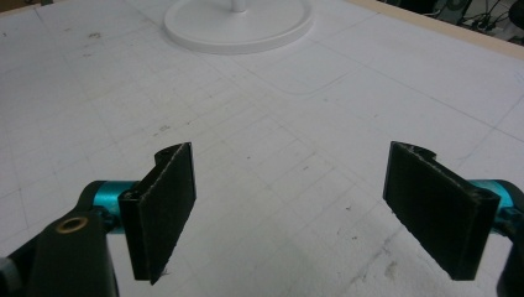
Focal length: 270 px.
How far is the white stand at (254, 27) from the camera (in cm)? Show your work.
Real span ≈ 18.8 cm
Edges: (166, 27), (309, 27)
Apparent span = 309 - 166 = 143 px
Distance from the camera = focal length * real span / apparent span = 270 * 18.8 / 143 = 35.5 cm
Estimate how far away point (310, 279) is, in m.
0.15
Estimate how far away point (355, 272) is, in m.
0.15
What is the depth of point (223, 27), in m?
0.35
